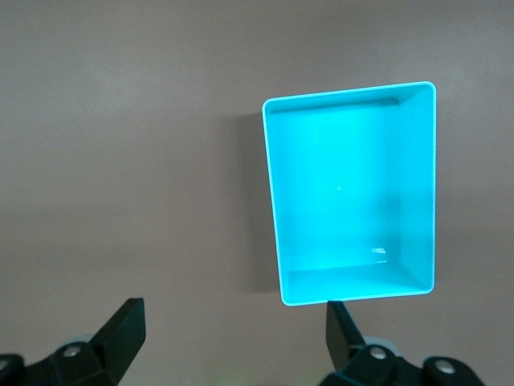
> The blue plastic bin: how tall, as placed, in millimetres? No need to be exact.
approximately 100 mm
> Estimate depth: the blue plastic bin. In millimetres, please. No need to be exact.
approximately 550 mm
